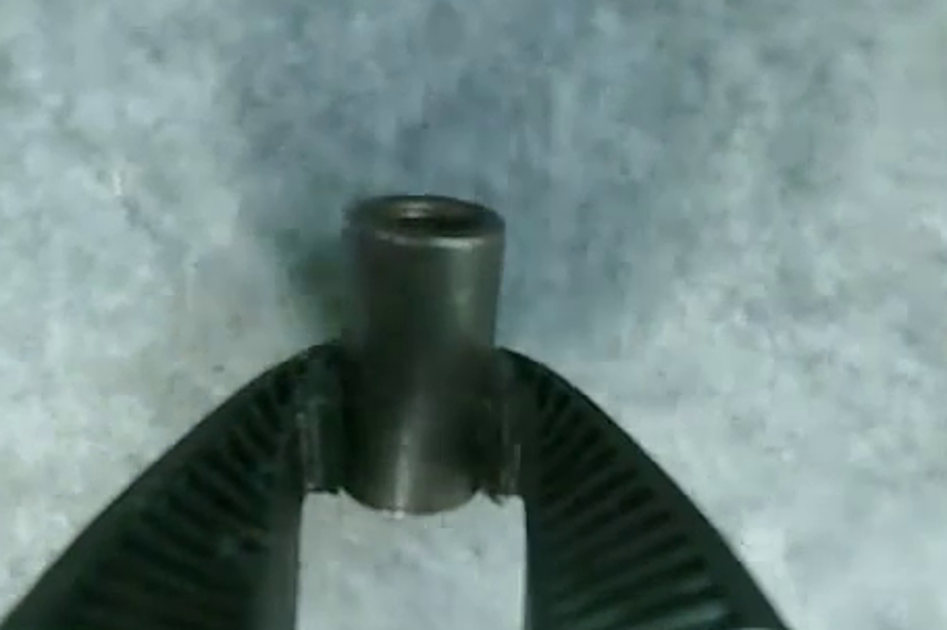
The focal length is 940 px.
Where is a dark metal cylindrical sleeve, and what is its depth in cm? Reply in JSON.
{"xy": [425, 252], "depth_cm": 10.4}
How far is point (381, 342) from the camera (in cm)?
10.8
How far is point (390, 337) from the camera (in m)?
0.108
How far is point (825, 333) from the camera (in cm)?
12.8
